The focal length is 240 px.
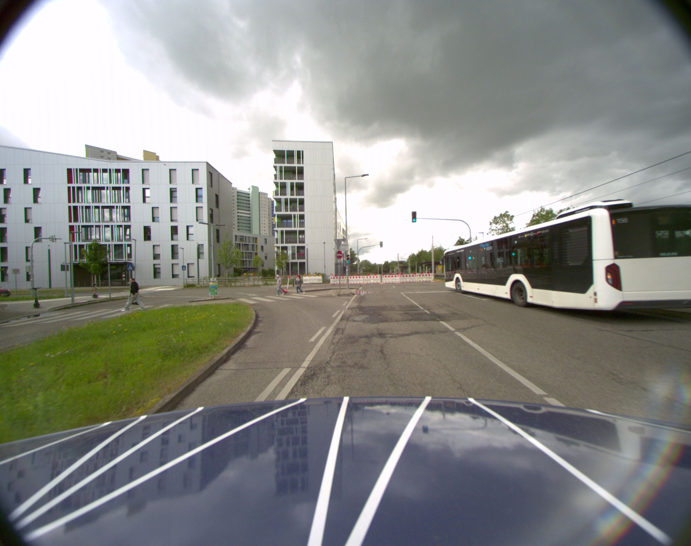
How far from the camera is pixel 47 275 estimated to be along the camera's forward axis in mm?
35244

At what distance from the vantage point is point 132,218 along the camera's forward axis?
35641 millimetres

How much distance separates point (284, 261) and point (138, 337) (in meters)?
34.5

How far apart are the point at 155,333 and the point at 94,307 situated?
1549cm

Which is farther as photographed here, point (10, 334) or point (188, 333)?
point (10, 334)

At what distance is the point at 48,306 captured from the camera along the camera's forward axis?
16.3 m

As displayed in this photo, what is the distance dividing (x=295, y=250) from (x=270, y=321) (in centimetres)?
3493

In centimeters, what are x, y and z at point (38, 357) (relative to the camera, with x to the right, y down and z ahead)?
(-599, 159, 471)

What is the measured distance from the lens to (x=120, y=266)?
37.4 m

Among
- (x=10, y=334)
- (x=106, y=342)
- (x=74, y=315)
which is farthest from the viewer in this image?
(x=74, y=315)

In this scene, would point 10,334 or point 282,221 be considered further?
point 282,221

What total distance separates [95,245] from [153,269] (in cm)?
688

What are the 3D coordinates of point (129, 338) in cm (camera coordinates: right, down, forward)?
(-529, 152, 591)

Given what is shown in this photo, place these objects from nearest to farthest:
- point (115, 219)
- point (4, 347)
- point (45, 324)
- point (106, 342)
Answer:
point (106, 342) → point (4, 347) → point (45, 324) → point (115, 219)

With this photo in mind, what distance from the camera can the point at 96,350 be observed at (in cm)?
510

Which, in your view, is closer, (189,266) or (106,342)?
(106,342)

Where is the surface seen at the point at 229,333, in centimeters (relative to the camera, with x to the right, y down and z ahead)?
(-313, 154, 645)

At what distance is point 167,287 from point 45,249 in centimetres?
2166

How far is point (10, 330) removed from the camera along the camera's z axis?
9204 mm

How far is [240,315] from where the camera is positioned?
9.11m

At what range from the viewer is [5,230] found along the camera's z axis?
3533 cm

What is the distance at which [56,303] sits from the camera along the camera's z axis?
17.7 meters

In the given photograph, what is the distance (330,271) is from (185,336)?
37417 millimetres
